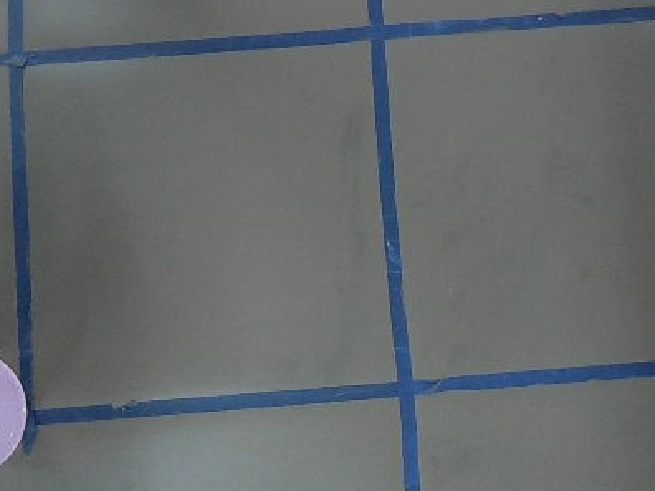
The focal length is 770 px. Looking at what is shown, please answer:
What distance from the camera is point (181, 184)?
0.519 meters

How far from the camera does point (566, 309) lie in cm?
49.7

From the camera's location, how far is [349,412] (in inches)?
19.52

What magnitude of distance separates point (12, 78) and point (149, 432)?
255 millimetres

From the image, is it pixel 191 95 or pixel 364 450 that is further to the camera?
pixel 191 95

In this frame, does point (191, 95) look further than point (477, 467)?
Yes

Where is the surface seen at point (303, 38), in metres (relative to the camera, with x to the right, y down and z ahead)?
(-0.016, -0.139, 0.528)

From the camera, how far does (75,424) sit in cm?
50.3

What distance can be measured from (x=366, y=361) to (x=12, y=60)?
12.31 inches

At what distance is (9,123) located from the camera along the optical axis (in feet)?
1.739

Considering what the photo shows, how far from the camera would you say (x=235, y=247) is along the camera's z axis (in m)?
0.513

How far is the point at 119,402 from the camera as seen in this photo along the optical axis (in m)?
0.504

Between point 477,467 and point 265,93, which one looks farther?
point 265,93

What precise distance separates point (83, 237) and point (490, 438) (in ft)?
0.978

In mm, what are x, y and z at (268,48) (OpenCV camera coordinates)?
(-39, -132, 528)

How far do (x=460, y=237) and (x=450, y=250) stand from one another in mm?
11

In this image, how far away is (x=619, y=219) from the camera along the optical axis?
1.649 feet

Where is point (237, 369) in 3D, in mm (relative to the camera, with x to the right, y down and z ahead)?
(-59, 81, 503)

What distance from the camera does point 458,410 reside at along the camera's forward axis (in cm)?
49.2

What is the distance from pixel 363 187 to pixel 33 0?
25.8cm

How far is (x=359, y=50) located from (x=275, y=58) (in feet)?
0.187
